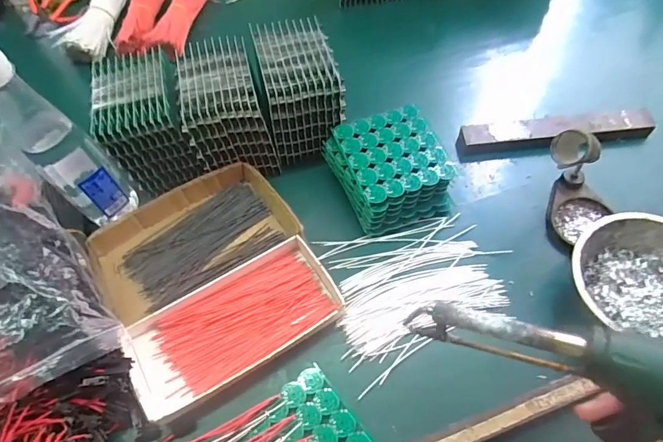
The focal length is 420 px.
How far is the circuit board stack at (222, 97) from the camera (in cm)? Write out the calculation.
Edge pixels: (222, 36), (263, 173)
Actual size ≈ 15.1 cm
Size in the image = √((263 - 222)² + (173 - 36)²) = 143 px
Distance = focal length × actual size / size in the image = 420 × 15.1 / 143 = 44.3 cm
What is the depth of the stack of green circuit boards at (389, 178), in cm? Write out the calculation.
Edge pixels: (338, 182), (444, 150)
Actual size ≈ 11.6 cm
Size in the image = √((444 - 338)² + (182 - 150)²) = 111 px
Distance = focal length × actual size / size in the image = 420 × 11.6 / 111 = 43.9 cm
